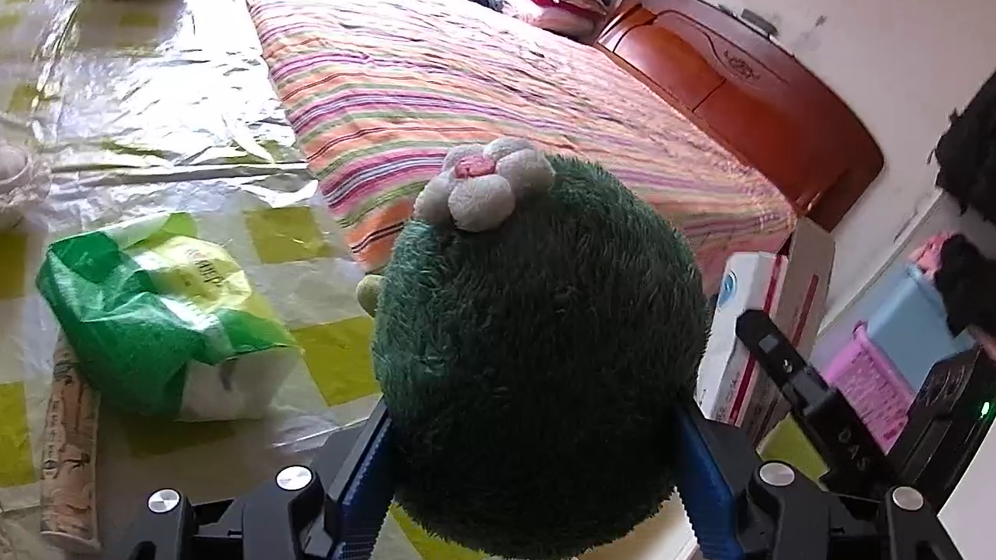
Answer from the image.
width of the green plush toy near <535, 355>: 7.9 cm.
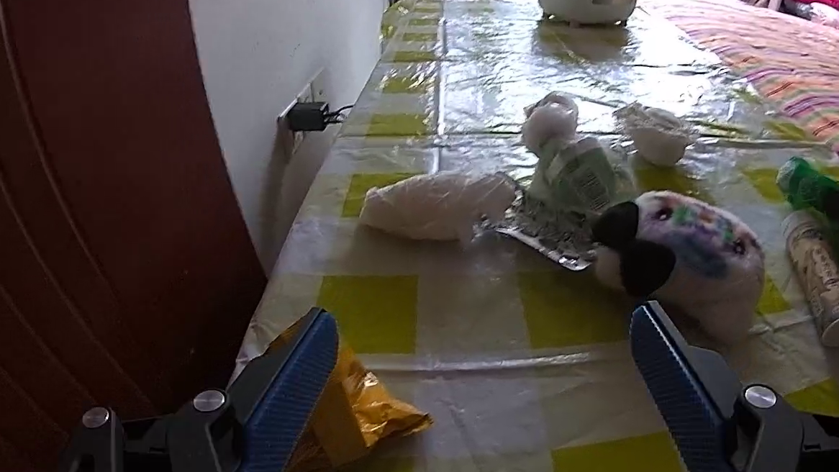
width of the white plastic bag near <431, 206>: 4.0 cm.
